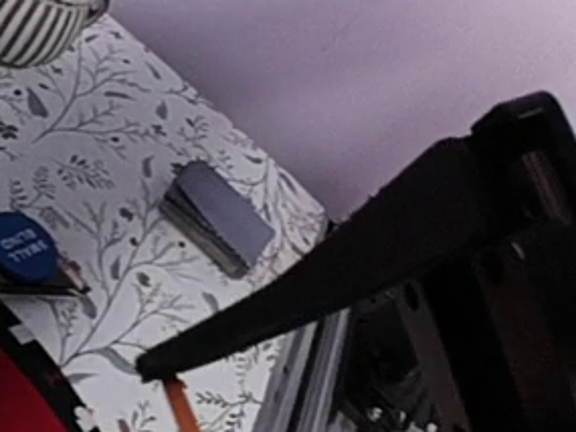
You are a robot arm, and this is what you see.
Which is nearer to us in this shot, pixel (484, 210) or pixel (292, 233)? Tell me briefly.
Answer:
Pixel (484, 210), by the look of it.
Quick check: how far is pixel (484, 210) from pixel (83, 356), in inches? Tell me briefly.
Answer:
Somewhere around 12 inches.
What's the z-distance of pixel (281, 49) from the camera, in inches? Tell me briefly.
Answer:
Approximately 28 inches.
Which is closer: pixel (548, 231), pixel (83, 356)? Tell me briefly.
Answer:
Should be pixel (548, 231).
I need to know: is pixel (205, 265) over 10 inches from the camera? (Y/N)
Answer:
Y.
